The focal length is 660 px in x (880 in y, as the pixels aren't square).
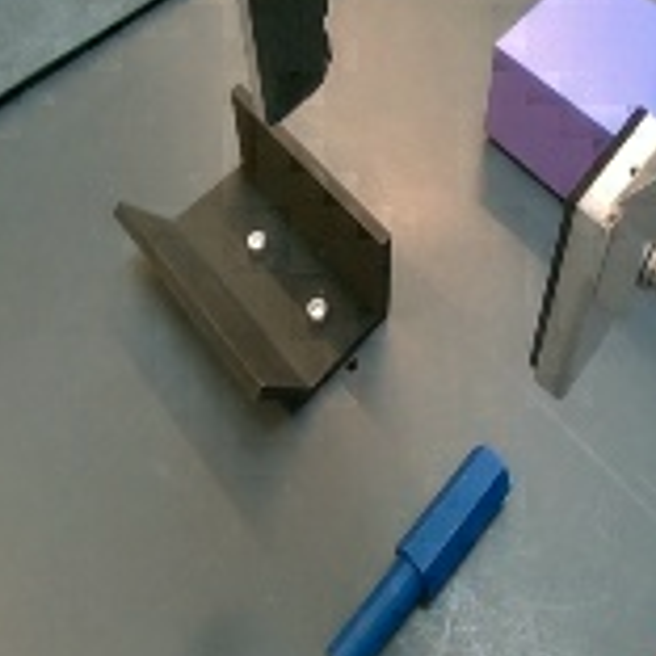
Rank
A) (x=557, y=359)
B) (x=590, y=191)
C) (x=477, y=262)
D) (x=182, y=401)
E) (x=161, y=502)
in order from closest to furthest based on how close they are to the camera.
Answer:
(x=590, y=191), (x=557, y=359), (x=161, y=502), (x=182, y=401), (x=477, y=262)

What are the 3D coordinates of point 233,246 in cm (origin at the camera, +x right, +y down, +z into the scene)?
(-5.3, -3.5, 37.6)

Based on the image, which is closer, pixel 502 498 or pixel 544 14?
pixel 502 498

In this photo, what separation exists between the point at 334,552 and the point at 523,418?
0.353 feet

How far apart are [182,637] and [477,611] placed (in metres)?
0.129

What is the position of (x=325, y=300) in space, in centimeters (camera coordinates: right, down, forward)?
(-0.1, -1.1, 35.5)

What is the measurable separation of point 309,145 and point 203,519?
0.193 metres

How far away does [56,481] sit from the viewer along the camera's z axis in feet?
1.067

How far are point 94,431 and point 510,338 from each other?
8.56 inches

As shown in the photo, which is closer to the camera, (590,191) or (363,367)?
(590,191)

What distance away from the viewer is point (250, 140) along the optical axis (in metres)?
0.379

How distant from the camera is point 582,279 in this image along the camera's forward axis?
0.114 meters

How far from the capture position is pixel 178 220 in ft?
1.270

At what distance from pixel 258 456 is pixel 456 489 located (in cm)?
9.8

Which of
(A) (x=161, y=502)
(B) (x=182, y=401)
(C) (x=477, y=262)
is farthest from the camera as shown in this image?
(C) (x=477, y=262)

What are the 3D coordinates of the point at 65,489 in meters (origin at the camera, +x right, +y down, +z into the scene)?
(-0.125, 0.058, 0.323)

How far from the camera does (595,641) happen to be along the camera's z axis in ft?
0.900

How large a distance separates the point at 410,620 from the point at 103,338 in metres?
0.197

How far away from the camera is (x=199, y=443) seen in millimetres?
330

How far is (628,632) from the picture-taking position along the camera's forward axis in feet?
0.902

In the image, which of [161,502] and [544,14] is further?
[544,14]

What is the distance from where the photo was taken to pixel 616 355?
33.8 cm

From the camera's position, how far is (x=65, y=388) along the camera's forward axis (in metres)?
0.349
